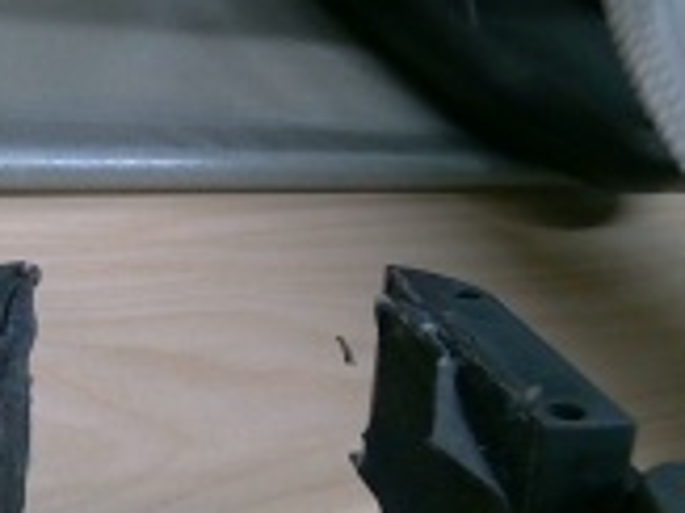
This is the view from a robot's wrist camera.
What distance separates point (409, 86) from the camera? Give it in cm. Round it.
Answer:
32 centimeters
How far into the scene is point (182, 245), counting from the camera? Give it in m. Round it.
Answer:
0.22 meters
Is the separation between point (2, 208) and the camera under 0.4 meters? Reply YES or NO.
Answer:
YES
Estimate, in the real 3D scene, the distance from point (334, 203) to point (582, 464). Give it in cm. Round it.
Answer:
19 centimeters
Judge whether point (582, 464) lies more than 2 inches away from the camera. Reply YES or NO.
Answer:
YES
